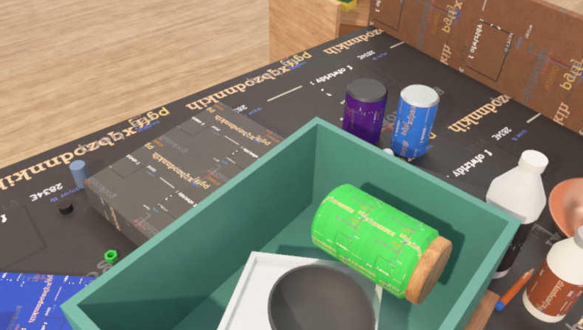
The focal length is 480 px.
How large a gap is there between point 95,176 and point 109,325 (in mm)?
304

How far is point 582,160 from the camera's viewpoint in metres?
0.888

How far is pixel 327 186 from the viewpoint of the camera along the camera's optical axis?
74.0 cm

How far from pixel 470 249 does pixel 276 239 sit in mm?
280

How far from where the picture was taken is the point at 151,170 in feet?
2.515

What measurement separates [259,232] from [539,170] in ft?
1.231

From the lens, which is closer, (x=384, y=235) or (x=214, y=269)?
(x=384, y=235)

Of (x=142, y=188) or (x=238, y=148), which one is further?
(x=238, y=148)

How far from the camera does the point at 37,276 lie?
655 millimetres

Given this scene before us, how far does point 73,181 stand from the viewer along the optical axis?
2.700 ft

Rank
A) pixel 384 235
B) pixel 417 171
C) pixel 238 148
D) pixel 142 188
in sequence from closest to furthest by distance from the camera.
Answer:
pixel 384 235, pixel 417 171, pixel 142 188, pixel 238 148

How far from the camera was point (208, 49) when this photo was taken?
2482 mm

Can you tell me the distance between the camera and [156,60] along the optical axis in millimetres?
2392

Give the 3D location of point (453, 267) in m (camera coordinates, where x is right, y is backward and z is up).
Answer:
(0.220, -0.649, -0.138)

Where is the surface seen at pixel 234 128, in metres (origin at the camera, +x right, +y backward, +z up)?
(-0.101, -0.847, 0.064)

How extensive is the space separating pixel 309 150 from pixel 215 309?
25.7 centimetres

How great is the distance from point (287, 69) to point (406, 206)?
0.554m

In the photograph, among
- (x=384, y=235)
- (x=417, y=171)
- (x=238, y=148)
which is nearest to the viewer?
(x=384, y=235)

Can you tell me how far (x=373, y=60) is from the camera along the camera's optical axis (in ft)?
3.730

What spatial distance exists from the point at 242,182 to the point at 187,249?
0.103 metres

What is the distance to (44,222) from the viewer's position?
2.482ft

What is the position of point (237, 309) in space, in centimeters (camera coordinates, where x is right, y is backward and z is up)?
(-6.3, -56.5, -16.9)
